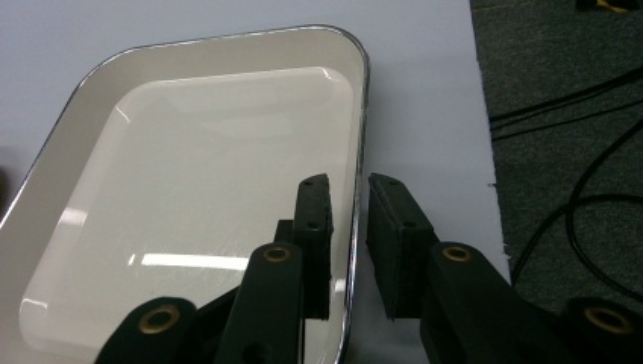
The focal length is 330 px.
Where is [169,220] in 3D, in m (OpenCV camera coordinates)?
(-0.064, 0.017, 0.139)

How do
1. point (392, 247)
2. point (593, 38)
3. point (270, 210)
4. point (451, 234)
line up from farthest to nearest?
1. point (593, 38)
2. point (270, 210)
3. point (451, 234)
4. point (392, 247)

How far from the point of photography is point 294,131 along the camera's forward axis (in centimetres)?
14.3

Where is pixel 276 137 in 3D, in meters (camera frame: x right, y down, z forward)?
(-0.019, -0.019, 0.144)

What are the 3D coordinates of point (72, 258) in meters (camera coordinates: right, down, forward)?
(-0.108, 0.034, 0.142)

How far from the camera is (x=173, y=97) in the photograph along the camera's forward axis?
173mm

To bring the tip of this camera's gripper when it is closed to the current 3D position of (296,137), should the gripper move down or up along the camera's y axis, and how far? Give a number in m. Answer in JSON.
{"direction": "up", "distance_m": 0.026}

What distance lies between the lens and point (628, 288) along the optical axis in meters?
0.586

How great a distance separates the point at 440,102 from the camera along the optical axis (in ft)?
0.434

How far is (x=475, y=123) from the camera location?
0.409ft

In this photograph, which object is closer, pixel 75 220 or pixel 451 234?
pixel 451 234

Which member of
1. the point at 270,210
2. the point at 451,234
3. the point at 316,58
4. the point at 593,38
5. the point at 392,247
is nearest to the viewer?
the point at 392,247

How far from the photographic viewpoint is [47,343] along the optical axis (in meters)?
0.127

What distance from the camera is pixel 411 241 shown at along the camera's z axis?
0.234 ft

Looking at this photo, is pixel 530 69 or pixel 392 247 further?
pixel 530 69

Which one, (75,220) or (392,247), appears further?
(75,220)

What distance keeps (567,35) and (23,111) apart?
1.080m

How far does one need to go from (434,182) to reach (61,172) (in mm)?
168

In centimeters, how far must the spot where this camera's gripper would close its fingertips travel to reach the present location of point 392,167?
2.5

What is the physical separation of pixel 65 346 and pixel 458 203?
0.155 meters

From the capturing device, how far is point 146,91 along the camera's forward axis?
0.181 m

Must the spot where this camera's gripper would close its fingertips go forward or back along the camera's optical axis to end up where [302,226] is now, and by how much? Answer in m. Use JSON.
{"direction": "back", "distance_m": 0.038}

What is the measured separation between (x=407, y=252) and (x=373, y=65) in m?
0.103

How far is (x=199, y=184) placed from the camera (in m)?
0.143

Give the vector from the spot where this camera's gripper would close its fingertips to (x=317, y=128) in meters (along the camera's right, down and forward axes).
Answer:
(-0.010, -0.029, 0.028)

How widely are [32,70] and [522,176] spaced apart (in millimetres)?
807

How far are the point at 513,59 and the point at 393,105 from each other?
889 millimetres
